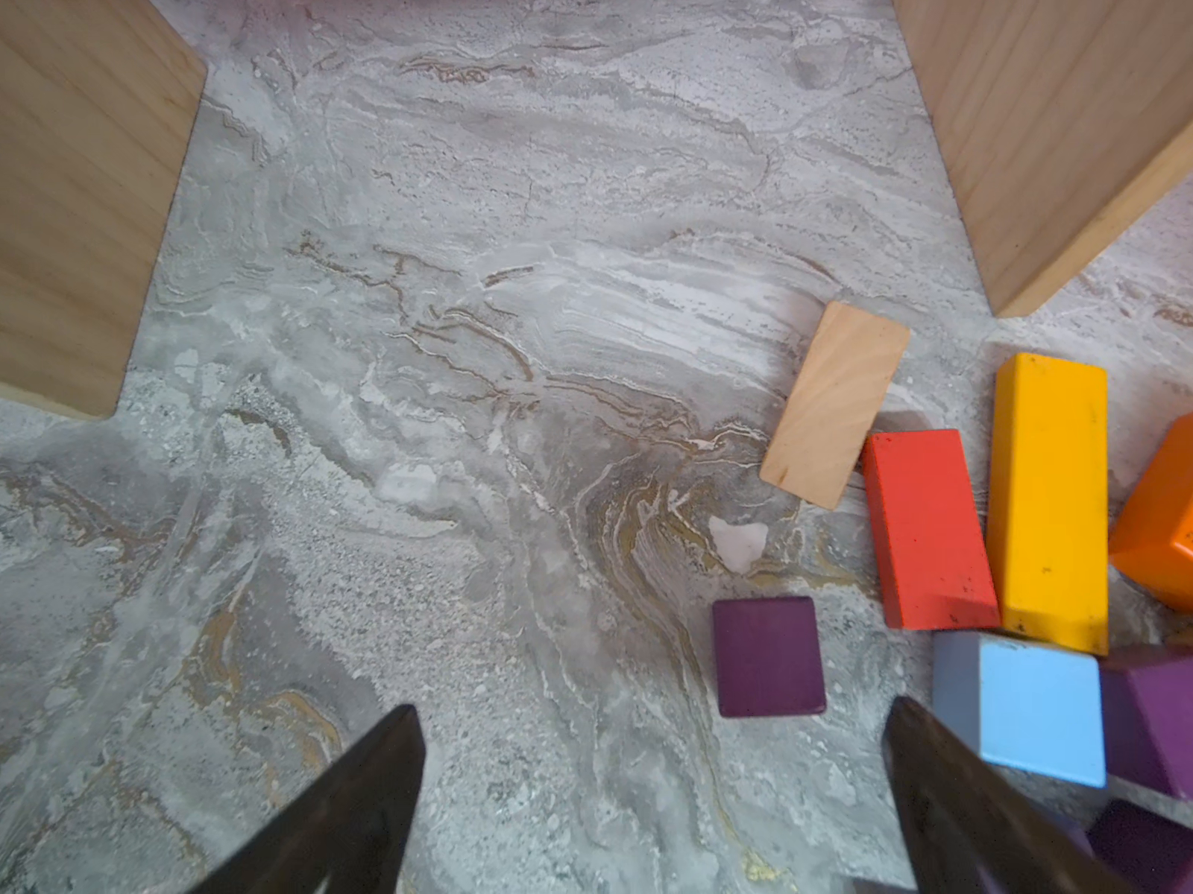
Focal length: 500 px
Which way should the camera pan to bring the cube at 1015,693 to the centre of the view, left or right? right
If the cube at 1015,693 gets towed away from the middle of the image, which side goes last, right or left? left
